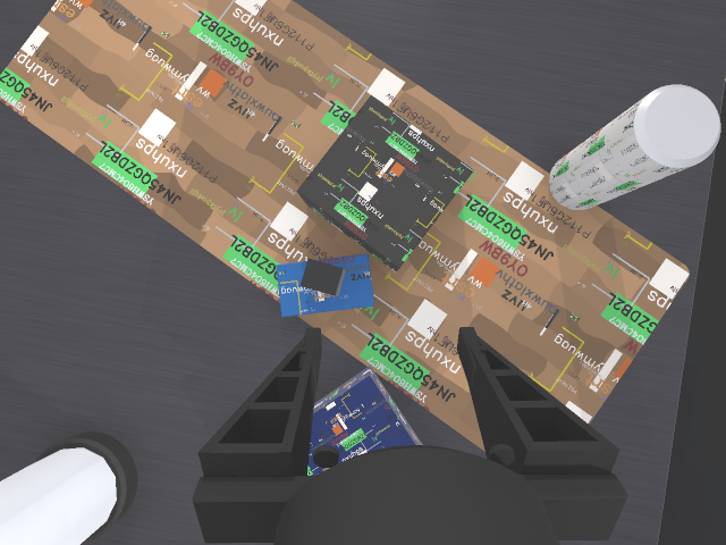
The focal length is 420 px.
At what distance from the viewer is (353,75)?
39.9 cm

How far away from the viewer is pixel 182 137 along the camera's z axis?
0.400 meters

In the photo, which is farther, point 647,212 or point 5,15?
point 5,15

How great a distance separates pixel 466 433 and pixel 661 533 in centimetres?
51.6

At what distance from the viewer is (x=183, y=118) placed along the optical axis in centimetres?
40.1

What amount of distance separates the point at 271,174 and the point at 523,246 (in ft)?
0.808

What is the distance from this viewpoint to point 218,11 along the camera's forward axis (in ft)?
1.334

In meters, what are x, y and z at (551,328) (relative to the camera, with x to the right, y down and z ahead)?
(0.173, 0.051, 0.381)

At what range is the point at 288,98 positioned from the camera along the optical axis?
40.0 cm

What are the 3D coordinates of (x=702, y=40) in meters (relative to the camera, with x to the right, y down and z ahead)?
(0.321, -0.219, 0.393)

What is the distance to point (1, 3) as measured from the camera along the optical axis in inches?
16.28

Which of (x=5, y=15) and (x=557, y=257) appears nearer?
(x=557, y=257)

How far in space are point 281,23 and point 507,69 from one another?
222 millimetres

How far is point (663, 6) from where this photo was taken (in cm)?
39.6

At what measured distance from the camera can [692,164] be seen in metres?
0.256

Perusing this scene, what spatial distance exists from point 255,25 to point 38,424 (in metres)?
0.431

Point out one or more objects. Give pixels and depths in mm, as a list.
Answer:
- block (322, 277): 332 mm
- can (638, 148): 260 mm
- box (383, 183): 338 mm
